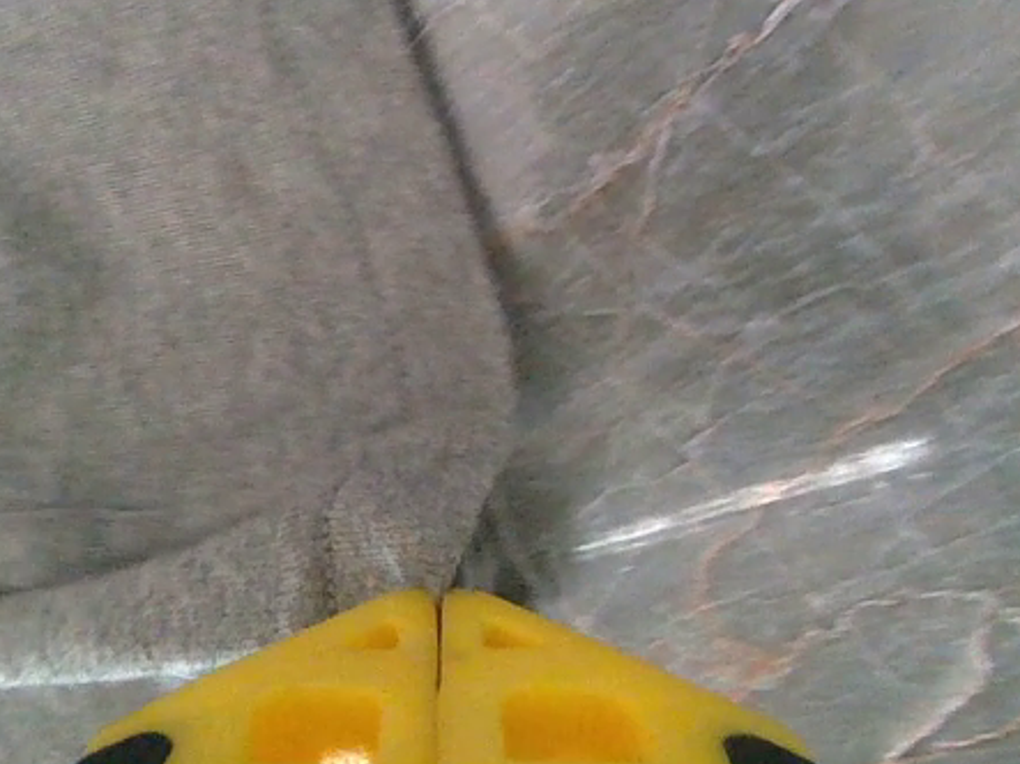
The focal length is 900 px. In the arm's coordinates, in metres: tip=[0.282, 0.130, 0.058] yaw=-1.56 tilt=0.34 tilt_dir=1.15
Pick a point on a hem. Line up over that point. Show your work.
Hem: pixel (392, 537)
Spot straight below the gripper: (539, 453)
Error right in the image ~ -0.017 m
Error up in the image ~ -0.008 m
Image right, in the arm's axes = (cos(yaw), sin(yaw)) = (cos(-1.56), sin(-1.56)) = (0.011, -1.000)
Image up, in the arm's axes = (-sin(yaw), cos(yaw)) = (1.000, 0.011)
Move = error right * image right + error up * image up = -0.017 * (0.011, -1.000) + (-0.008) * (1.000, 0.011) = (-0.008, 0.017) m
New position = tip + move = (0.282, 0.130) + (-0.008, 0.017) = (0.274, 0.147) m
Length of the move = sqrt((-0.008)**2 + 0.017**2) = 0.019 m
Lined up already (within 0.02 m)? 0.019 < 0.02, so yes
